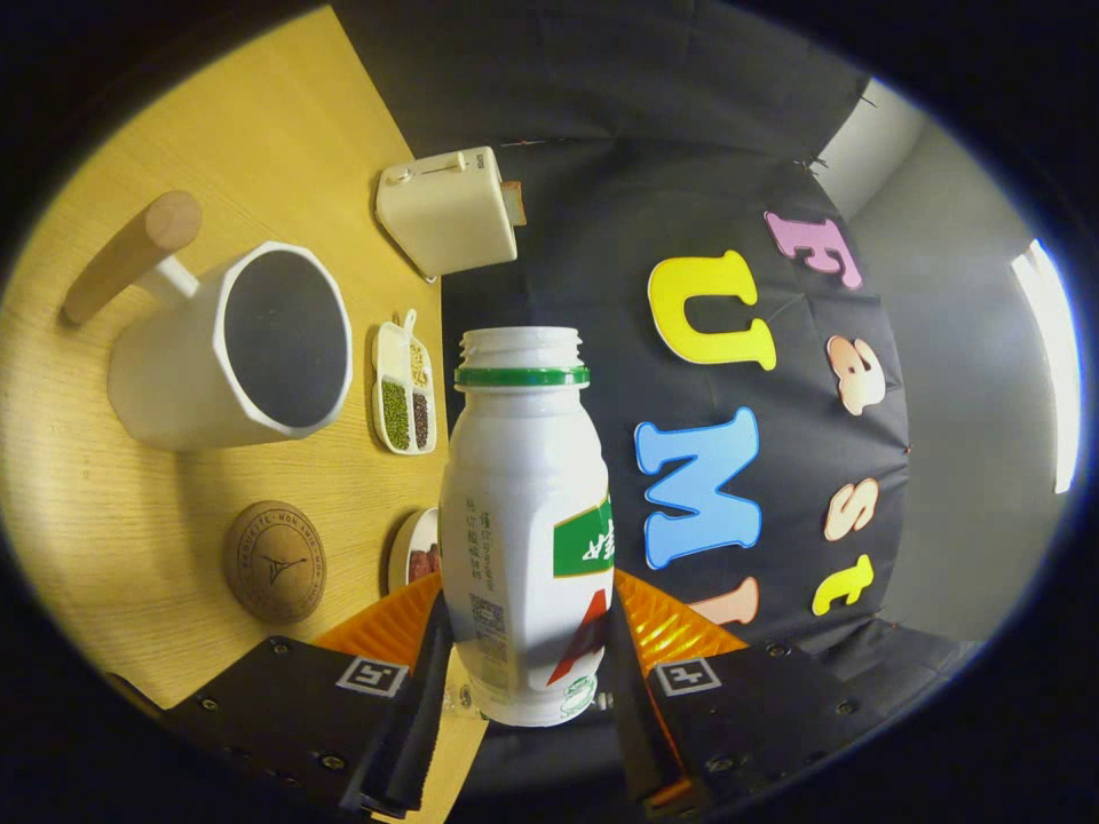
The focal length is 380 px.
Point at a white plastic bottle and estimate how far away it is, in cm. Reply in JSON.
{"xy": [523, 493], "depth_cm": 9.0}
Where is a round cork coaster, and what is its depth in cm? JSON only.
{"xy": [275, 568], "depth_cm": 18.6}
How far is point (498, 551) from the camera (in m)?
0.09
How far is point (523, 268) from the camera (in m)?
0.81
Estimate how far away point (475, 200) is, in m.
0.41
